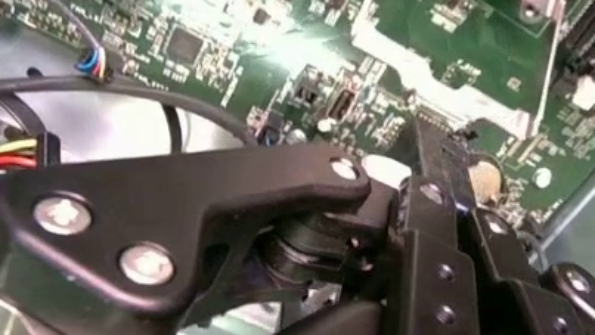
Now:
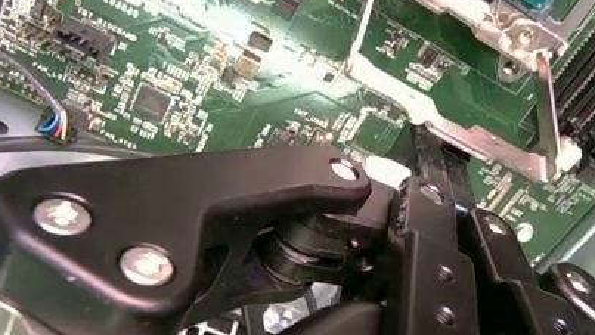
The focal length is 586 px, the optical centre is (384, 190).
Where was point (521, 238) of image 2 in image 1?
[540, 183]
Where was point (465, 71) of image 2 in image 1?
[489, 12]
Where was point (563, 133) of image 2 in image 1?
[583, 73]
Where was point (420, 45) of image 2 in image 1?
out of view
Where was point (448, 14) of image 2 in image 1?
out of view
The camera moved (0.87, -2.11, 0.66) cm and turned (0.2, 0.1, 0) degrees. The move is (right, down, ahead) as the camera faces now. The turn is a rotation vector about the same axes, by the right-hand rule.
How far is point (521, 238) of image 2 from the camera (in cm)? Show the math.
Match in image 1: (540, 183)
Lens distortion: small
With the camera's turn undone = (540, 183) rotated by (-0.2, -0.1, 0) degrees = (539, 185)
Parallax in y = 185 - 238 = -53 px
Pixels from centre = 185 - 190 = -5 px
Depth = (focal length × move down - pixels from centre × move ahead) / parallax = (586 × (-2.11) - (-5) × 0.66) / (-53) = (-1236.46 - (-3.3)) / (-53) = -1233.16 / (-53) = 23.3 cm
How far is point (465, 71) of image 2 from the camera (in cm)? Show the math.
Match in image 1: (489, 12)
Lens distortion: small
With the camera's turn undone = (489, 12) rotated by (-0.2, -0.1, 0) degrees = (488, 14)
Parallax in y = 14 - 71 = -57 px
Pixels from centre = 14 - 190 = -176 px
Depth = (focal length × move down - pixels from centre × move ahead) / parallax = (586 × (-2.11) - (-176) × 0.66) / (-57) = (-1236.46 - (-116.16)) / (-57) = -1120.3 / (-57) = 19.7 cm
